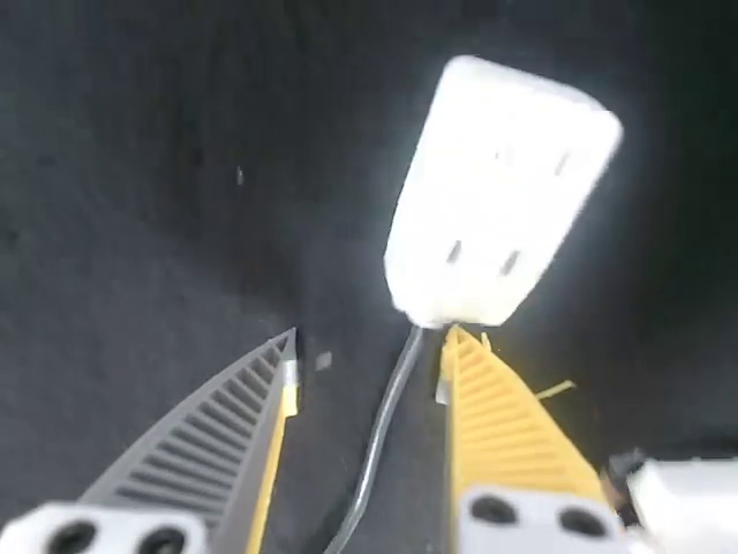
How far is pixel <247, 61> from where the picture was taken? Round it. -> The estimated depth of pixel <247, 61> from the camera is 10 cm.
Please tell me the depth of pixel <436, 268> as seen from the camera. Round it. -> Along the camera's viewing axis, pixel <436, 268> is 12 cm out.
Distance of pixel <367, 343> from camera < 5.7 cm? -> No.
What is the distance between pixel <540, 287> and pixel <247, 61>, measured point to point? Round it. -> The real-world distance between pixel <540, 287> and pixel <247, 61> is approximately 8 cm.
What is the depth value of pixel <540, 287>? Round it. -> The depth of pixel <540, 287> is 13 cm.
Check whether pixel <690, 519> lies at a greater depth than pixel <678, 196>. -> Yes.
